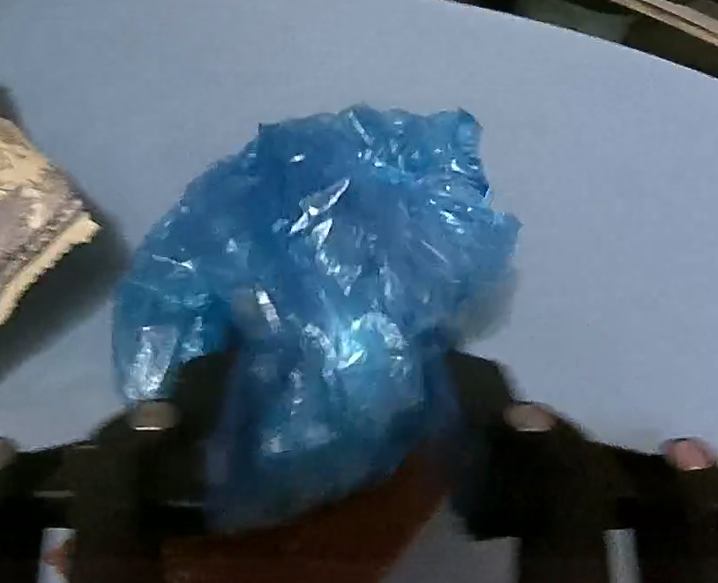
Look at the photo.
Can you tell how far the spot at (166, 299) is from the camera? 9.6 cm
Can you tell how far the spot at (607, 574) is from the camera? 5.2 cm
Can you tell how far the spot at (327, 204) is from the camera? 10.8 cm
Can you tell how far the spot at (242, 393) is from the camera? 9.0 cm
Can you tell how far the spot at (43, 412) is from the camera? 12.5 cm
